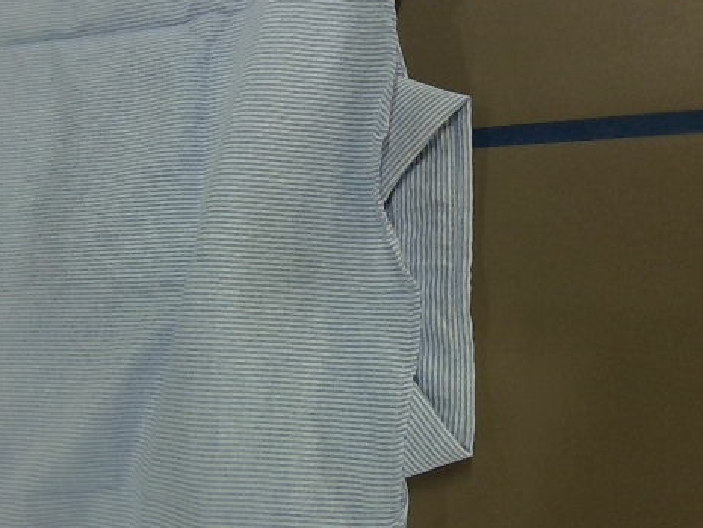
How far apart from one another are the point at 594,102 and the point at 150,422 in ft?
0.852

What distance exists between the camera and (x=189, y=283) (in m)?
0.338

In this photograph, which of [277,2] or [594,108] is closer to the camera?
[594,108]

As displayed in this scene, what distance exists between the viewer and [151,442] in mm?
344

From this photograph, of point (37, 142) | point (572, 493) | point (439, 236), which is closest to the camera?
point (572, 493)

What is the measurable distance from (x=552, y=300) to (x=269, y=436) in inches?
5.49

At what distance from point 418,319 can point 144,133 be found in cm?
19.1

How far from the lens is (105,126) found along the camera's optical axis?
400 mm

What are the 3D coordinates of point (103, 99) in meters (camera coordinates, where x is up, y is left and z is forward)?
(0.095, 0.143, 0.403)

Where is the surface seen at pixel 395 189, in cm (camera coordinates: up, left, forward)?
(3.5, -2.1, 33.2)

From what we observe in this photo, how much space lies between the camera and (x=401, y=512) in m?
0.308

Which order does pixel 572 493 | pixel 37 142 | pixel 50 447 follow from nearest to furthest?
pixel 572 493
pixel 50 447
pixel 37 142

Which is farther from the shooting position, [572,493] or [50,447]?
[50,447]

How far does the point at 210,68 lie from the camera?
379 mm

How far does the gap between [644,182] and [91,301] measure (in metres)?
0.288

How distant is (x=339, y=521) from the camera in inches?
12.13

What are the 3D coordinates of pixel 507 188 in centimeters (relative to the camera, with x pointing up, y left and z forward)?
(3.4, -7.1, 31.6)

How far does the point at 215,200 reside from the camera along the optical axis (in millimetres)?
332

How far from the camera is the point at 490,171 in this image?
0.320 m

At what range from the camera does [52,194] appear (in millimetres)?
405

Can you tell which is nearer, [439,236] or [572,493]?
[572,493]

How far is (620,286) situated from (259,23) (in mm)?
209

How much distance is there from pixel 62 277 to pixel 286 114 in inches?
6.70
